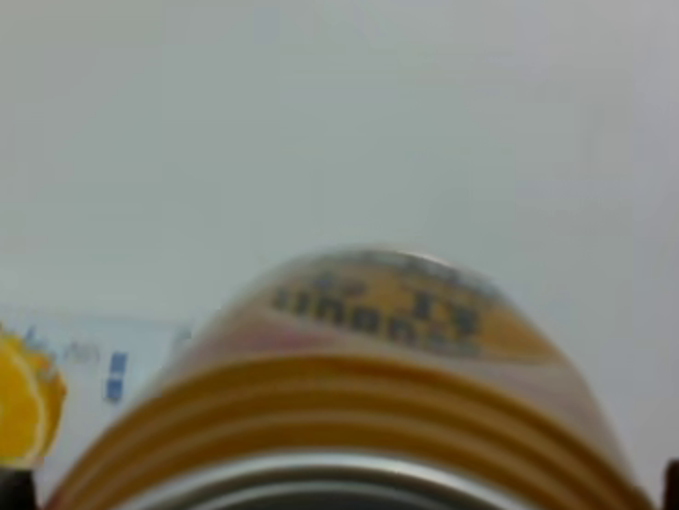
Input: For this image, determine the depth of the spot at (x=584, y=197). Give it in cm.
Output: approximately 29.7 centimeters
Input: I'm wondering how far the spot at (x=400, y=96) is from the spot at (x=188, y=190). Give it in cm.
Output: approximately 6.5 centimeters
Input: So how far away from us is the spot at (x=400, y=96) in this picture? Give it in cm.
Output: approximately 30.7 centimeters
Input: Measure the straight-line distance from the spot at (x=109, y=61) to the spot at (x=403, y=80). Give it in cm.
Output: approximately 8.7 centimeters
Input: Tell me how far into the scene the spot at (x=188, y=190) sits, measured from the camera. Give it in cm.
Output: approximately 31.7 centimeters
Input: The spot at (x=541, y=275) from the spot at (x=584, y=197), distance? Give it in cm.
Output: approximately 2.3 centimeters
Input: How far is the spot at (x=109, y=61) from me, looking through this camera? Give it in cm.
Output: approximately 32.4 centimeters
